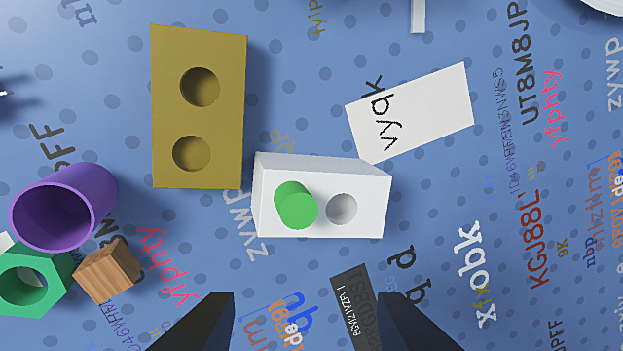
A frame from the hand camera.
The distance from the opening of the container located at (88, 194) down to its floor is 4cm.
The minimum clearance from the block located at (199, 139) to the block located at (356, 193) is 1cm.
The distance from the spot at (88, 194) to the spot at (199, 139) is 6cm.
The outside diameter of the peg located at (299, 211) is 2cm.
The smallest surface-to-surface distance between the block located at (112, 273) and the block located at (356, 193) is 8cm.
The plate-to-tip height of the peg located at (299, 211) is 2cm.
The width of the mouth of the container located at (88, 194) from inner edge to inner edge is 3cm.
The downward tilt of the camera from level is 70°.
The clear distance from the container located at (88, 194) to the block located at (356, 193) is 8cm.
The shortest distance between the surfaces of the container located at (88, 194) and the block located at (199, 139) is 2cm.
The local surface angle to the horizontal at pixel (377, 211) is 0°.
